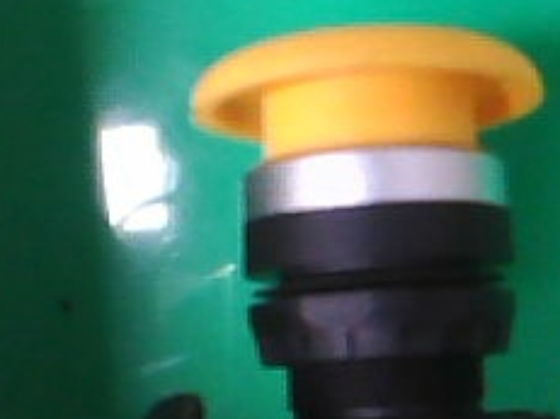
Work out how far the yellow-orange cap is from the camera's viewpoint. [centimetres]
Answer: 11.5 centimeters
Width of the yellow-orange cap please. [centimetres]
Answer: 1.1 centimeters
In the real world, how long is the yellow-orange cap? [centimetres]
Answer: 3.6 centimeters
